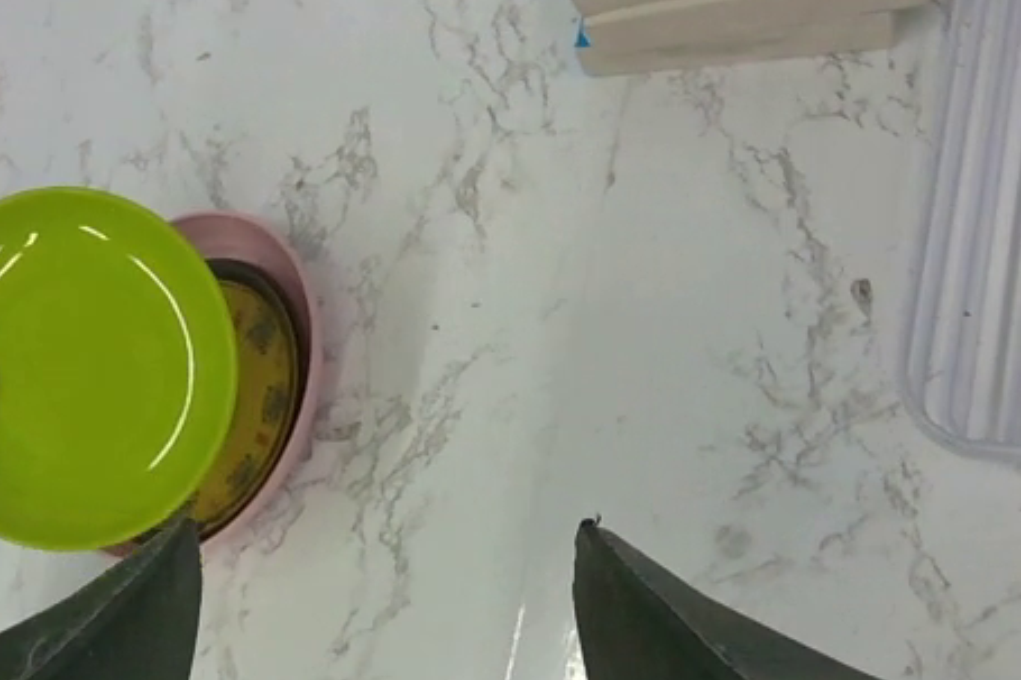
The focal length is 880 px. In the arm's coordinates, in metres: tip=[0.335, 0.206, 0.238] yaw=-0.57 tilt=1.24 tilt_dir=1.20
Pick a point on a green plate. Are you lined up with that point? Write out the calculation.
Green plate: at (95, 313)
Where the gripper would land if lowered vertically: (687, 642)
Gap right in the picture ≈ -0.210 m
Gap up in the picture ≈ 0.140 m
Picture right, in the arm's axes = (cos(yaw), sin(yaw)) = (cos(-0.57), sin(-0.57)) = (0.842, -0.540)
Picture up, in the arm's axes = (-sin(yaw), cos(yaw)) = (0.540, 0.842)
Move = gap right * picture right + gap up * picture up = -0.210 * (0.842, -0.540) + 0.140 * (0.540, 0.842) = (-0.101, 0.231) m
New position = tip + move = (0.335, 0.206) + (-0.101, 0.231) = (0.234, 0.437) m
Length of the move = sqrt((-0.101)^2 + 0.231^2) = 0.252 m
Lined up (within 0.02 m)? 0.252 >= 0.02, so no
